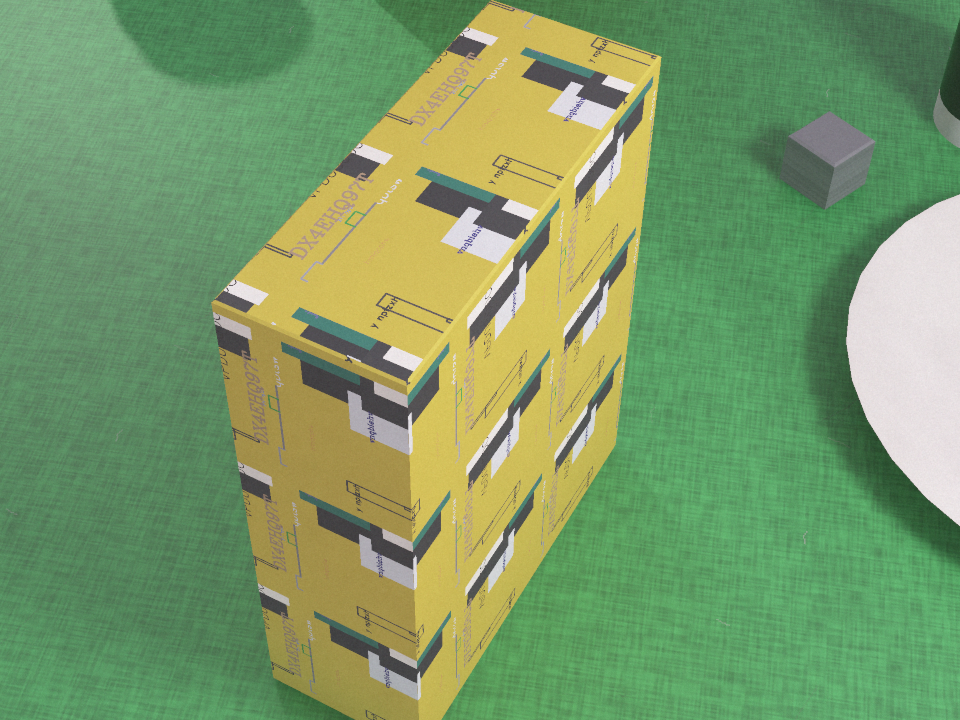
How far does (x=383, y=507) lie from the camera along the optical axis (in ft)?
1.52

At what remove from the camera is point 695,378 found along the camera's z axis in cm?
68.5

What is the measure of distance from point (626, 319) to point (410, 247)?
166mm

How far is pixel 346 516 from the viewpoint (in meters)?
0.48

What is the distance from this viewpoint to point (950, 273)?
28.07 inches

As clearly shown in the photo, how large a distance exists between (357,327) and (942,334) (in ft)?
1.16

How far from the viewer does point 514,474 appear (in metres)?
0.54

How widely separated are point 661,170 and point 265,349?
0.38 m

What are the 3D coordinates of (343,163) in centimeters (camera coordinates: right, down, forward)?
(-4.1, -5.9, 47.4)

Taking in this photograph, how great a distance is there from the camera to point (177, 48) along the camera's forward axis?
2.740 ft

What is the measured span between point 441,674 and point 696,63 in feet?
1.33

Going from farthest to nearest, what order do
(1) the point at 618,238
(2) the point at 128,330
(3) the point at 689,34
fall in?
(3) the point at 689,34, (2) the point at 128,330, (1) the point at 618,238

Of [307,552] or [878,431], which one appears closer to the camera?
[307,552]

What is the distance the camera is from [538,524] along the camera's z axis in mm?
594

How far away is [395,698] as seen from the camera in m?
0.55

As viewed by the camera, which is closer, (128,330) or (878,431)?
(878,431)

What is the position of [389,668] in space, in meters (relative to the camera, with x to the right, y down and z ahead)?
(-0.030, 0.103, 0.532)
